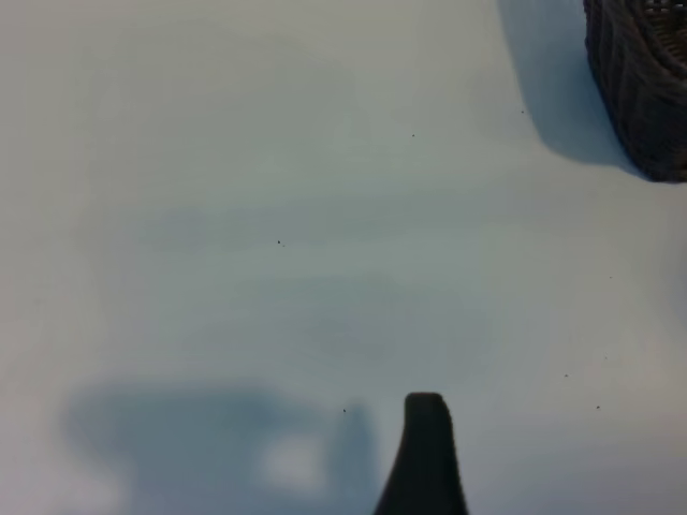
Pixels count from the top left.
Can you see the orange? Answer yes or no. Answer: no
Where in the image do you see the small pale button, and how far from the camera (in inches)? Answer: small pale button not visible
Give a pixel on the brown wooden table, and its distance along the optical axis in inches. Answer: can't see any brown wooden table
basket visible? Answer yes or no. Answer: yes
